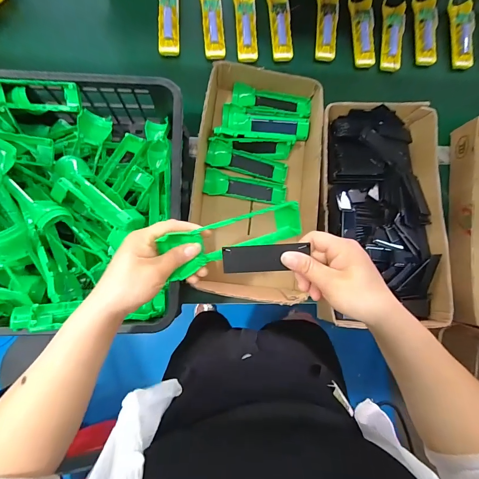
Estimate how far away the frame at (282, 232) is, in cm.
32.7
